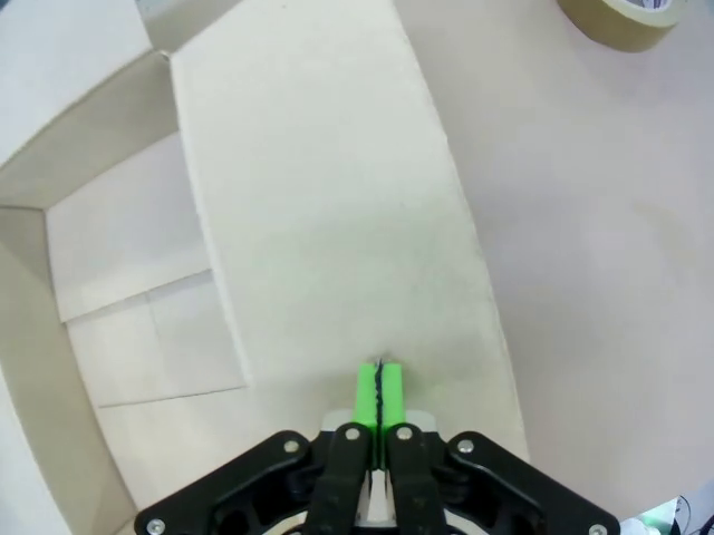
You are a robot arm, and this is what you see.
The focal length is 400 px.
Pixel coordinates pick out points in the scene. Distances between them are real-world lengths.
How far does the point at x=155, y=365 sit from the point at x=413, y=457?
Answer: About 11.6 inches
The point at x=225, y=290 is it farther from camera than the point at x=614, y=211? True or false?
Answer: False
Quick sanity check: the point at x=396, y=302 more than 10 inches out from the camera? True or false?
Answer: False
What depth would a depth sensor at the camera report for the point at x=387, y=184?
Answer: About 6.5 inches
Does the point at x=590, y=330 or the point at x=413, y=457 sit farther from the camera?
Answer: The point at x=590, y=330
